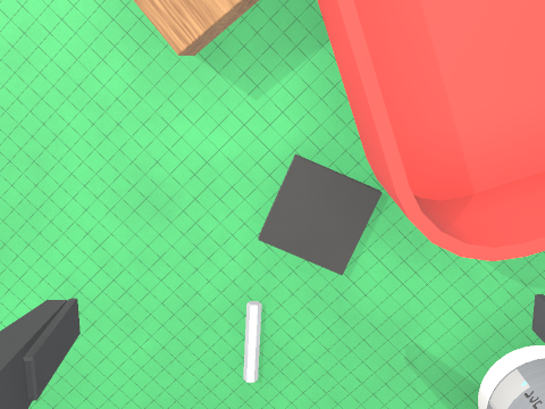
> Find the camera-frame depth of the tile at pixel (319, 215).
It's 32.7cm away.
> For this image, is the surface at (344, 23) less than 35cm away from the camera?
Yep
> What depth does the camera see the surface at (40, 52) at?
Close to 31.9cm.
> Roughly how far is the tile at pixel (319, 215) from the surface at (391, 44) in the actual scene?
Roughly 9.0cm.
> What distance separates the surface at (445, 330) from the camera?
The camera is 34.8cm from the surface at (445, 330).
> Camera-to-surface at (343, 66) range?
About 28.9cm from the camera.
